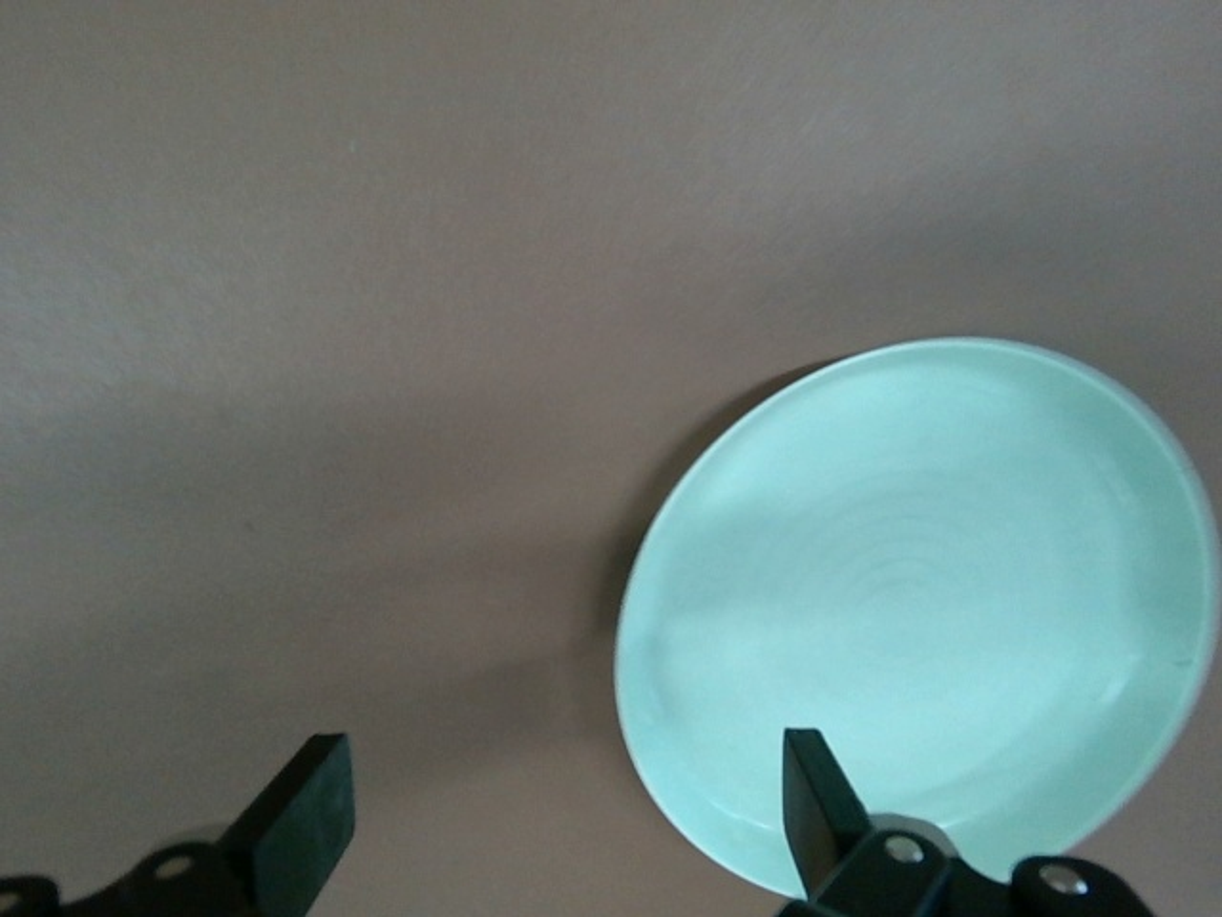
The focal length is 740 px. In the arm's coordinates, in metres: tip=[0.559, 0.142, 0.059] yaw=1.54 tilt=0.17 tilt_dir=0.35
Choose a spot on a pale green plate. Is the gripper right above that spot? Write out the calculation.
Pale green plate: at (940, 558)
Where the gripper would land: (569, 607)
Gap right in the image ≈ 0.119 m
Gap up in the image ≈ 0.013 m
Image right, in the arm's axes = (cos(yaw), sin(yaw)) = (cos(1.54), sin(1.54)) = (0.031, 1.000)
Image up, in the arm's axes = (-sin(yaw), cos(yaw)) = (-1.000, 0.031)
Move = gap right × image right + gap up × image up = 0.119 × (0.031, 1.000) + 0.013 × (-1.000, 0.031) = (-0.009, 0.119) m
Target = tip + move = (0.559, 0.142) + (-0.009, 0.119) = (0.550, 0.261) m
Length of the move = √((-0.009)² + 0.119²) = 0.119 m
Lined up (within 0.02 m)? 0.119 ≥ 0.02, so no
